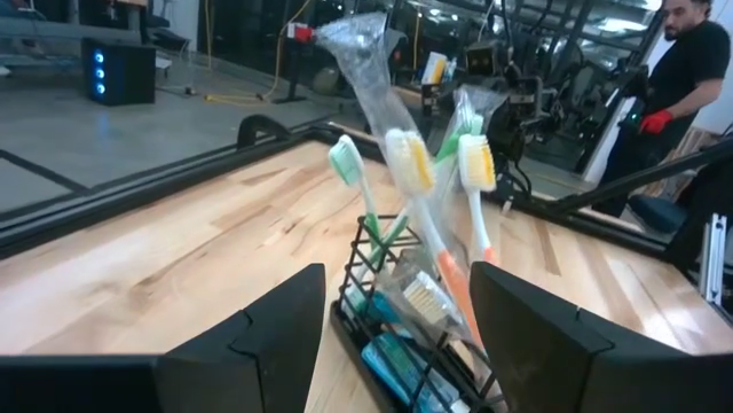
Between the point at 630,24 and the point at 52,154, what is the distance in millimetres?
4725

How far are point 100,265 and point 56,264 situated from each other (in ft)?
0.098

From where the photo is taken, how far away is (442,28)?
13.468 ft

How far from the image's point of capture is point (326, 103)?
480.2cm

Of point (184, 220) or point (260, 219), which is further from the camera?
point (260, 219)

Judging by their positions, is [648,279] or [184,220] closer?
[184,220]

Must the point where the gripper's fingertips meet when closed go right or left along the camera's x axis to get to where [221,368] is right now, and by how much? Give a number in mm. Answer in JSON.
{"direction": "left", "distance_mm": 28}

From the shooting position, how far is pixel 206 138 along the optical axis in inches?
116.14

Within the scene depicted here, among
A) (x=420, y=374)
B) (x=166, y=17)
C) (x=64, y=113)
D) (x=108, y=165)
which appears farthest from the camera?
(x=166, y=17)

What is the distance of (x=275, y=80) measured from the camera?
15.787 feet

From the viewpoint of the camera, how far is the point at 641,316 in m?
0.468

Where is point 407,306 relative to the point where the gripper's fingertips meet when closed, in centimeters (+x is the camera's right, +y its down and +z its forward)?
(1.0, 3.2, 8.8)

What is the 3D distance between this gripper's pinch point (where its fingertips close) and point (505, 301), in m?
0.033

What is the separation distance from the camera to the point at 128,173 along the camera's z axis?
2.151 meters

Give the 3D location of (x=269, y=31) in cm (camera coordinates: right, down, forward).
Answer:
(-125.6, -226.4, 468.3)

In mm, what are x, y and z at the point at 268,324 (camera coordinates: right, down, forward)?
(-18, 21, 68)

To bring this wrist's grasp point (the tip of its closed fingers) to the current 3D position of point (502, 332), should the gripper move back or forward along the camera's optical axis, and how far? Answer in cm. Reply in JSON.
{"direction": "back", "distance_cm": 2.3}

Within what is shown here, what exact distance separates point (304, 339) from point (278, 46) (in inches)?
201.12

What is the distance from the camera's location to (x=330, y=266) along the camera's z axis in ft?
1.305

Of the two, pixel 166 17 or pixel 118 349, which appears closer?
pixel 118 349

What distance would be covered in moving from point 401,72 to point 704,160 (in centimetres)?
398.2

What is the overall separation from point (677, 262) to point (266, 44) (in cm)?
502.5

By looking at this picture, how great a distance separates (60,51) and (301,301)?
13.187 ft

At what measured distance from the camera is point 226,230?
0.411 metres

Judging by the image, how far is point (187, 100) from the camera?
12.075ft

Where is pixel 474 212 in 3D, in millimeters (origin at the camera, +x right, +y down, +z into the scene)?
(61, 1, 213)

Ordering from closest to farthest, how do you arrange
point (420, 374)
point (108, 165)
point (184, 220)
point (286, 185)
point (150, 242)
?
point (420, 374), point (150, 242), point (184, 220), point (286, 185), point (108, 165)
